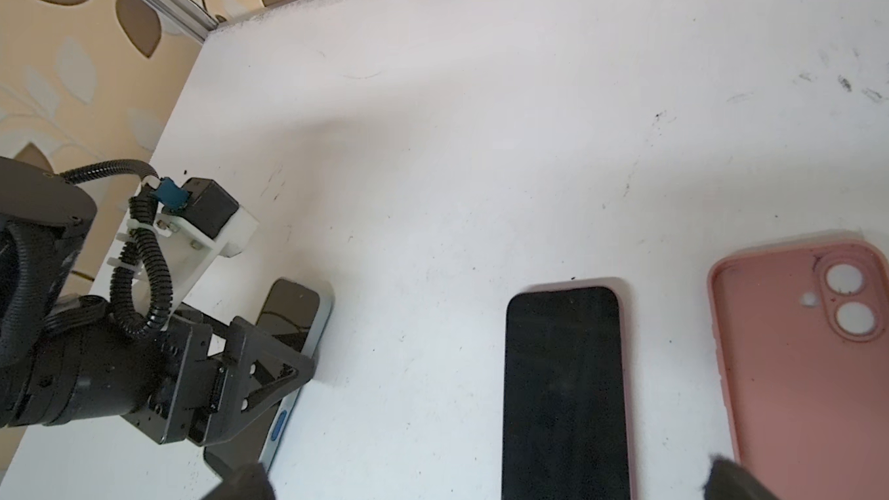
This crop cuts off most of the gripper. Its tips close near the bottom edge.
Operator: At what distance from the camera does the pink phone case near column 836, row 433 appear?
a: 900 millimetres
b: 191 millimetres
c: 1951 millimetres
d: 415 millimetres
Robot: b
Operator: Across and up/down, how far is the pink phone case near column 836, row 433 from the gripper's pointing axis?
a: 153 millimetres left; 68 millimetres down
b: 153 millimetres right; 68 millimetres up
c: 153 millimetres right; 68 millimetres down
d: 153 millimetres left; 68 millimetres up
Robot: c
